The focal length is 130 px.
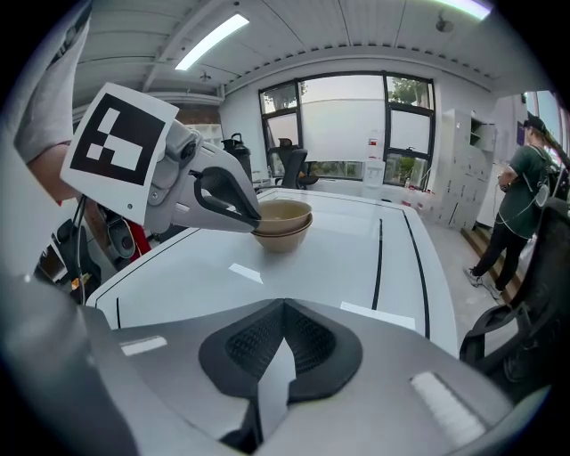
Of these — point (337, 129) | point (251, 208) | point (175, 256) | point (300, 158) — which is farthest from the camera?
point (337, 129)

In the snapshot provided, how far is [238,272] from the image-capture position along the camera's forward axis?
0.682 ft

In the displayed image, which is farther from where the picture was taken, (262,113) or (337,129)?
(262,113)

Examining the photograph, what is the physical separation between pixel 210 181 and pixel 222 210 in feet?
0.149

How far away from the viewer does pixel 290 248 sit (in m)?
0.222

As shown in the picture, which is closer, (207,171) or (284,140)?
(207,171)

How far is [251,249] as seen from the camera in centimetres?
25.4

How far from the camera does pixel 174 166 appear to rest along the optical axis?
0.088 meters

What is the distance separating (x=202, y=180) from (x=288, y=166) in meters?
1.197

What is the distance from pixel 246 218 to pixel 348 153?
2.937m

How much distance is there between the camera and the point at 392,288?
14.9cm

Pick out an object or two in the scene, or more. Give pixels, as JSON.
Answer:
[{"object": "person", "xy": [521, 196]}]

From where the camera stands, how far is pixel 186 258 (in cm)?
24.3

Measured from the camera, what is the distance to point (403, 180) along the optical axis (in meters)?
2.059

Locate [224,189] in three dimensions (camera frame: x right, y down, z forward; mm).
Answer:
(-75, -53, 157)

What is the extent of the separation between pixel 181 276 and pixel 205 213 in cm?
16.5

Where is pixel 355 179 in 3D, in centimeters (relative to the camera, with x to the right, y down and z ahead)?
(149.9, -109.2, 253.6)

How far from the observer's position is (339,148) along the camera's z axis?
2.322 m
